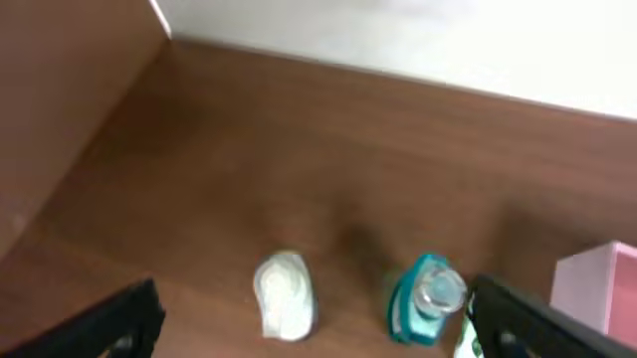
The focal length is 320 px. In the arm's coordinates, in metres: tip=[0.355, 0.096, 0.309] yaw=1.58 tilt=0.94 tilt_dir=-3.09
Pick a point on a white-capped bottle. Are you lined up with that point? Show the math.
White-capped bottle: pixel (284, 305)
Where the gripper would land if lowered straight down: (334, 335)
Offset right in the image ~ -0.038 m
Offset up in the image ~ 0.017 m
Image right, in the arm's axes = (cos(yaw), sin(yaw)) = (cos(1.58), sin(1.58)) = (-0.009, 1.000)
Image up, in the arm's axes = (-sin(yaw), cos(yaw)) = (-1.000, -0.009)
Move = offset right * image right + offset up * image up = -0.038 * (-0.009, 1.000) + 0.017 * (-1.000, -0.009) = (-0.017, -0.038) m
Target = tip + move = (0.355, 0.096) + (-0.017, -0.038) = (0.338, 0.058) m
Distance to move = sqrt((-0.017)**2 + (-0.038)**2) = 0.042 m
Lined up (within 0.02 m)? 0.042 >= 0.02, so no
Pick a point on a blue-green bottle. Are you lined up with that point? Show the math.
Blue-green bottle: pixel (425, 298)
Where the gripper would land if lowered straight down: (334, 335)
Offset right in the image ~ 0.069 m
Offset up in the image ~ 0.018 m
Image right, in the arm's axes = (cos(yaw), sin(yaw)) = (cos(1.58), sin(1.58)) = (-0.009, 1.000)
Image up, in the arm's axes = (-sin(yaw), cos(yaw)) = (-1.000, -0.009)
Move = offset right * image right + offset up * image up = 0.069 * (-0.009, 1.000) + 0.018 * (-1.000, -0.009) = (-0.019, 0.069) m
Target = tip + move = (0.355, 0.096) + (-0.019, 0.069) = (0.336, 0.165) m
Distance to move = sqrt((-0.019)**2 + 0.069**2) = 0.072 m
Lined up (within 0.02 m)? 0.072 >= 0.02, so no
